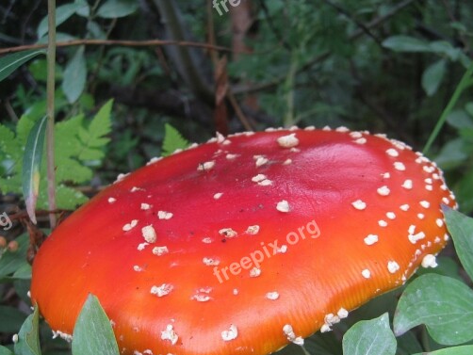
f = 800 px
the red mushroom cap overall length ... 17.3 cm.
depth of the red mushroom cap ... 31.5 cm.
